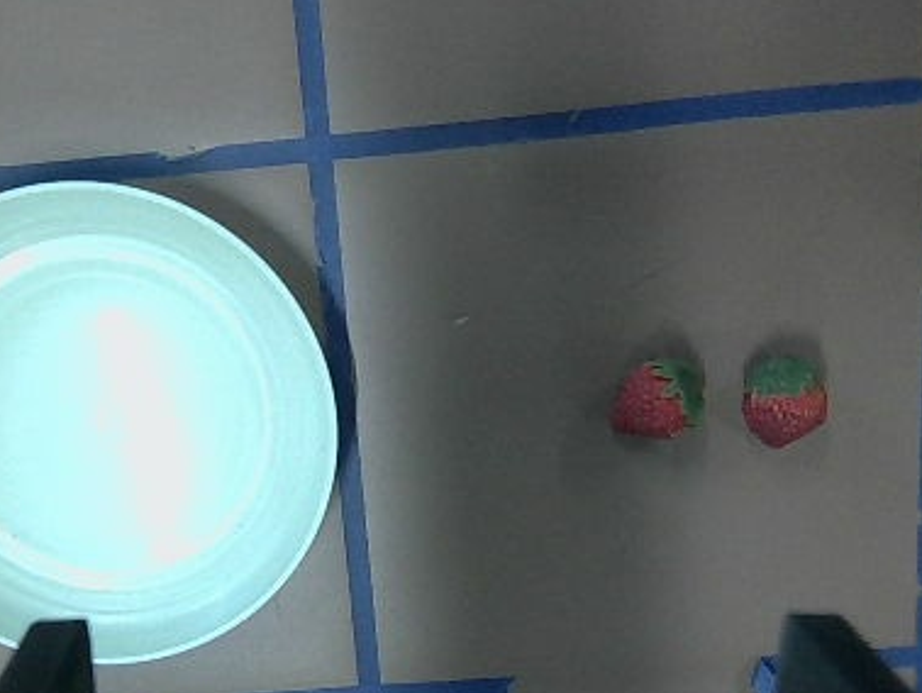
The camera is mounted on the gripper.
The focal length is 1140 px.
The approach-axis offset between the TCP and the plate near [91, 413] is 300 millimeters.
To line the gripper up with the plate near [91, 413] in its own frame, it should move 124 millimeters left and 40 millimeters down.
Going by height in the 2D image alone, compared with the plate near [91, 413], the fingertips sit lower.
